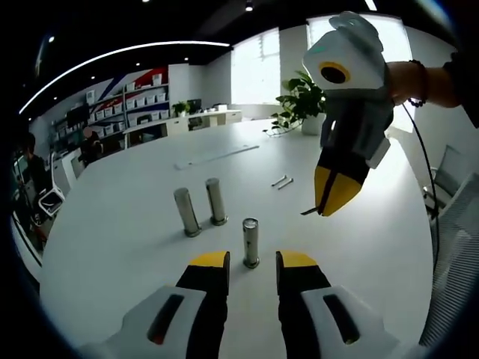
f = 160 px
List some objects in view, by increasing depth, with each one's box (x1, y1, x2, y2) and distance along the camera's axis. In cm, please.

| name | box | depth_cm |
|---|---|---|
| silver metal cylinder | [242, 218, 260, 269] | 12.9 |
| silver metal cylinder | [174, 188, 201, 237] | 19.1 |
| silver metal cylinder | [206, 178, 228, 226] | 21.4 |
| green potted plant | [272, 70, 326, 135] | 68.7 |
| green potted plant | [172, 102, 190, 117] | 278.6 |
| white storage bin | [136, 97, 145, 107] | 342.1 |
| white storage bin | [152, 74, 162, 86] | 348.7 |
| white storage bin | [147, 95, 156, 105] | 363.3 |

